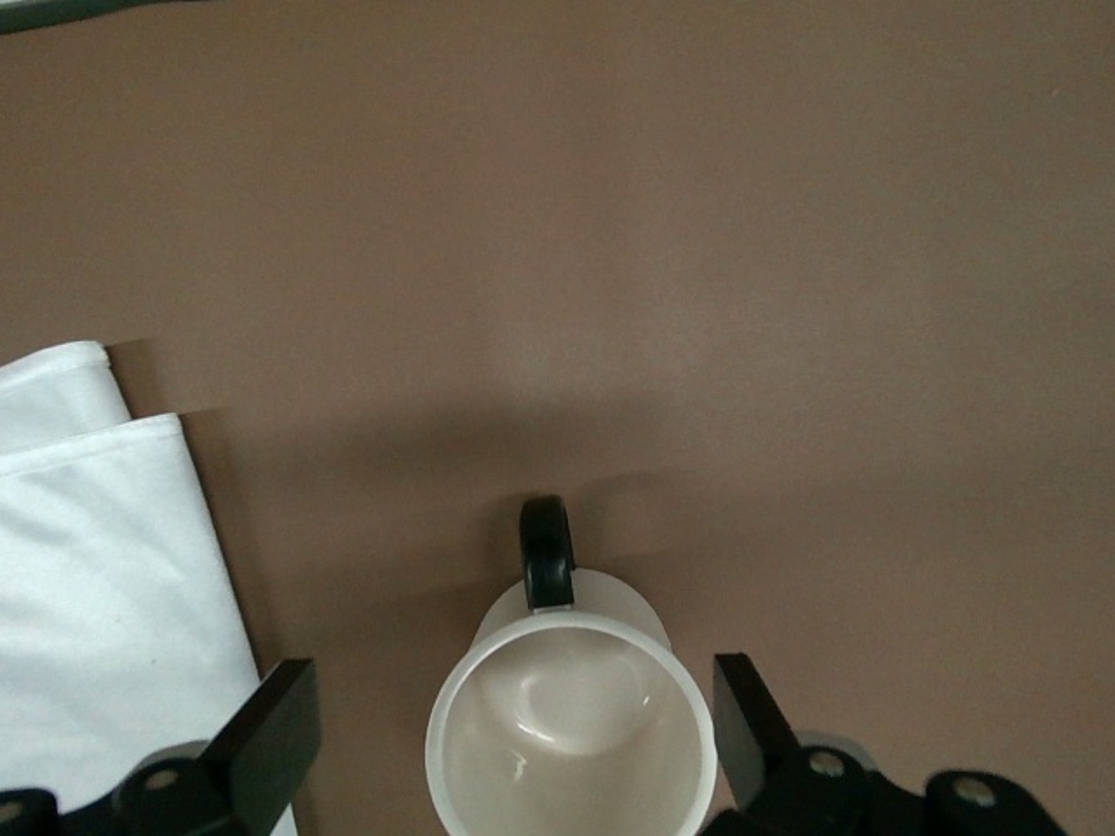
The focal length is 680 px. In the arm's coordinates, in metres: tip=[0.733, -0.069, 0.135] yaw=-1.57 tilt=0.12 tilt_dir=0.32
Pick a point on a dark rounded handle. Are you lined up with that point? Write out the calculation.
Dark rounded handle: pixel (544, 521)
Spot straight below the gripper: (535, 594)
Error right in the picture ≈ 0.003 m
Error up in the picture ≈ 0.023 m
Picture right, in the arm's axes = (cos(yaw), sin(yaw)) = (cos(-1.57), sin(-1.57)) = (0.001, -1.000)
Picture up, in the arm's axes = (-sin(yaw), cos(yaw)) = (1.000, 0.001)
Move = error right · picture right + error up · picture up = 0.003 · (0.001, -1.000) + 0.023 · (1.000, 0.001) = (0.023, -0.003) m
New position = tip + move = (0.733, -0.069) + (0.023, -0.003) = (0.756, -0.072) m
Length of the move = √(0.023² + (-0.003)²) = 0.023 m
Lined up (within 0.02 m)? 0.023 ≥ 0.02, so no
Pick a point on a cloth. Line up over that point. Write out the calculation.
Cloth: pixel (126, 653)
Spot straight below the gripper: (535, 594)
Error right in the picture ≈ -0.192 m
Error up in the picture ≈ -0.045 m
Picture right, in the arm's axes = (cos(yaw), sin(yaw)) = (cos(-1.57), sin(-1.57)) = (0.001, -1.000)
Picture up, in the arm's axes = (-sin(yaw), cos(yaw)) = (1.000, 0.001)
Move = error right · picture right + error up · picture up = -0.192 · (0.001, -1.000) + (-0.045) · (1.000, 0.001) = (-0.045, 0.192) m
New position = tip + move = (0.733, -0.069) + (-0.045, 0.192) = (0.688, 0.123) m
Length of the move = √((-0.045)² + 0.192²) = 0.197 m
Lined up before moving (within 0.02 m)? 0.197 ≥ 0.02, so no
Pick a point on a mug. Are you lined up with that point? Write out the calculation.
Mug: pixel (570, 727)
Spot straight below the gripper: (535, 594)
Error right in the picture ≈ 0.010 m
Error up in the picture ≈ -0.076 m
Picture right, in the arm's axes = (cos(yaw), sin(yaw)) = (cos(-1.57), sin(-1.57)) = (0.001, -1.000)
Picture up, in the arm's axes = (-sin(yaw), cos(yaw)) = (1.000, 0.001)
Move = error right · picture right + error up · picture up = 0.010 · (0.001, -1.000) + (-0.076) · (1.000, 0.001) = (-0.076, -0.010) m
New position = tip + move = (0.733, -0.069) + (-0.076, -0.010) = (0.657, -0.079) m
Length of the move = √((-0.076)² + (-0.010)²) = 0.077 m
Lined up (within 0.02 m)? 0.077 ≥ 0.02, so no
